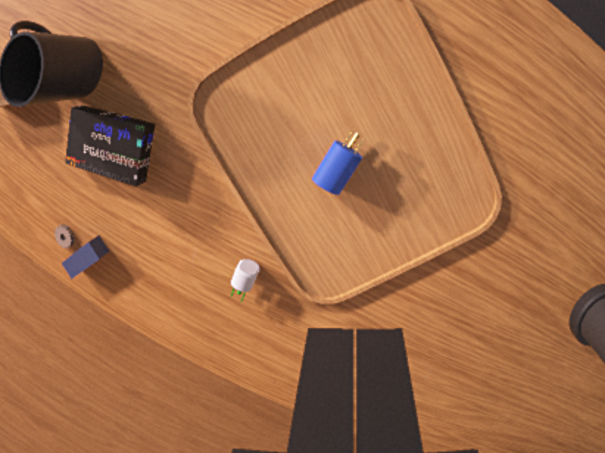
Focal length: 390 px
<question>Camera distance of the spot at pixel (50,434)? No need to be exact.</question>
<answer>Depth: 52 cm.</answer>
<question>Tell me the distance from the viewpoint to the plug near (337,165). No need to be exact.</question>
<answer>The plug near (337,165) sits about 35 cm away.</answer>
<question>Guess how far the charger near (245,277) is from the lens. No need to be exact.</question>
<answer>It's about 41 cm away.</answer>
<question>What is the true 3D distance from the charger near (245,277) to the tray near (326,96)? No need to be exact.</question>
<answer>It's about 20 cm.</answer>
<question>Distance of the tray near (326,96) from the lens? No need to be exact.</question>
<answer>The depth is 36 cm.</answer>
